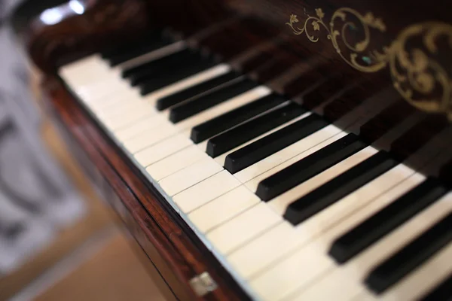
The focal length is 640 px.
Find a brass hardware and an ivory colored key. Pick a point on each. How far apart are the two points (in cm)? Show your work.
Brass hardware: pixel (203, 284), depth ≈ 39.5 cm
Ivory colored key: pixel (312, 225), depth ≈ 39.9 cm
Gap in the image plane ≈ 7.7 cm
Depth gap = 39.9 − 39.5 = 0.4 cm
Straight-line distance = √(gap in the image plane² + depth gap²) = √(7.7² + 0.4²) = 7.7 cm
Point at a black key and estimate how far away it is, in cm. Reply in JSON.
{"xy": [386, 220], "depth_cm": 38.9}
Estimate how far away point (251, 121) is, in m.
0.490
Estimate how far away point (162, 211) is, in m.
0.449
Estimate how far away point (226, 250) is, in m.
0.395
